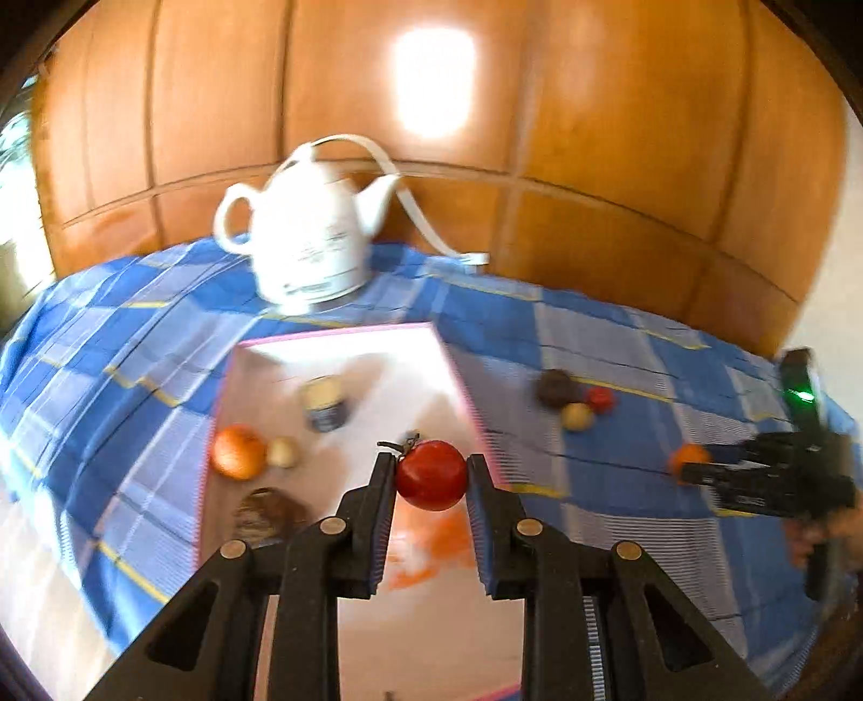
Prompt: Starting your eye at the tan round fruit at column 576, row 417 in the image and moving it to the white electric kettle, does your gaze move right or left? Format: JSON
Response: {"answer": "left"}

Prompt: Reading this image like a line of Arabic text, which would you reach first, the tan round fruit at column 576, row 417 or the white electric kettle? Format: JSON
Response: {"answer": "the tan round fruit"}

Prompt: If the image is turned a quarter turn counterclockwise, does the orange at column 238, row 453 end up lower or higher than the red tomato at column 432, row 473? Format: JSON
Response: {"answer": "lower"}

